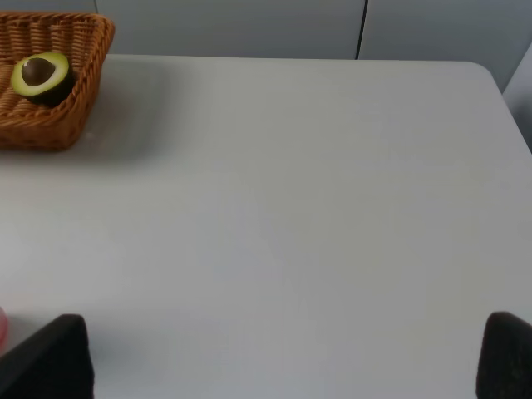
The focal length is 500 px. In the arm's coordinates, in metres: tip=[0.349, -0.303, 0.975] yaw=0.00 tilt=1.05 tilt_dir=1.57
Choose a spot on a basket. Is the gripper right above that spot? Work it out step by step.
Basket: at (76, 92)
Where the gripper would land: below the image
Gap right in the image ≈ -0.188 m
Gap up in the image ≈ 0.340 m
Image right, in the arm's axes = (cos(yaw), sin(yaw)) = (cos(0.00), sin(0.00)) = (1.000, 0.000)
Image up, in the arm's axes = (-sin(yaw), cos(yaw)) = (0.000, 1.000)
Move = gap right * image right + gap up * image up = -0.188 * (1.000, 0.000) + 0.340 * (0.000, 1.000) = (-0.188, 0.340) m
Goal = tip + move = (0.349, -0.303) + (-0.188, 0.340) = (0.161, 0.037) m
Length of the move = sqrt((-0.188)^2 + 0.340^2) = 0.389 m
Lined up (within 0.02 m)? 0.389 >= 0.02, so no
